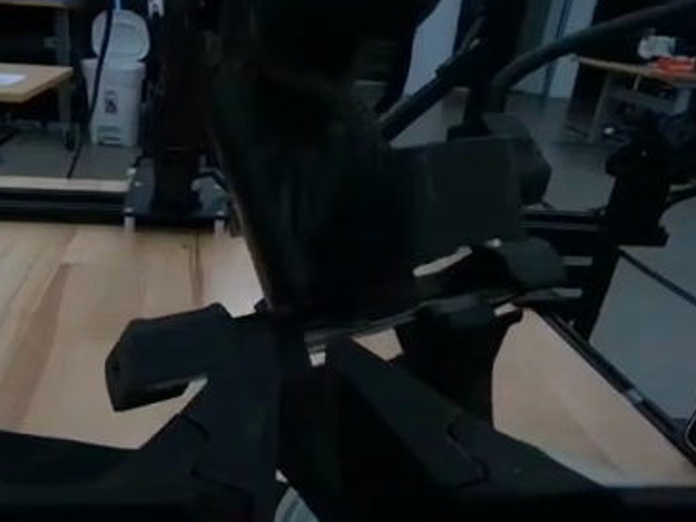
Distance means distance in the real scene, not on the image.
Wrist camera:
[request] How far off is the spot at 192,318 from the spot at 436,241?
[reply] 7.8 centimeters
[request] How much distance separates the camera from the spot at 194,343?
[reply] 18.5 centimeters
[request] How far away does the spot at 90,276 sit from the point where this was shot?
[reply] 59.2 centimeters
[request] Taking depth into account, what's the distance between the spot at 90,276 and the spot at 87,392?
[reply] 20.3 centimeters
